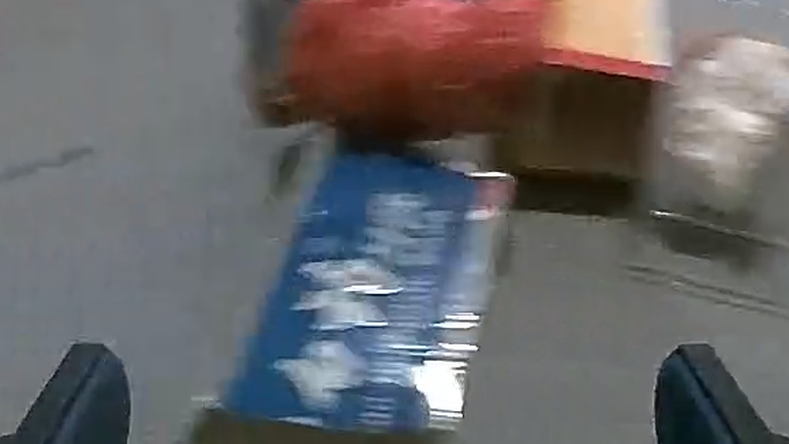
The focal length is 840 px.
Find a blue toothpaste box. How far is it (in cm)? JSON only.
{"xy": [346, 384], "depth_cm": 18.1}
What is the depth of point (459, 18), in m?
0.228
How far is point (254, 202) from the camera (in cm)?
27.1
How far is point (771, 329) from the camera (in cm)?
23.0
